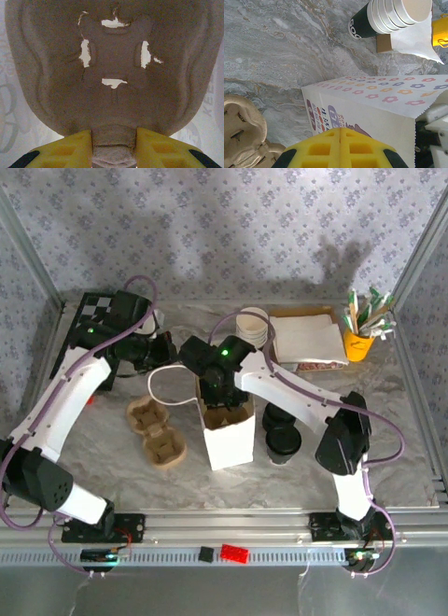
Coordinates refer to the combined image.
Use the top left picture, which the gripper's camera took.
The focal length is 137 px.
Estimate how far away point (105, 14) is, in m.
0.09
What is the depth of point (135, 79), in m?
0.11
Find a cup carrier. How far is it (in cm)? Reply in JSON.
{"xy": [111, 64], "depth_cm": 10.7}
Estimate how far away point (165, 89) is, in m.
0.09
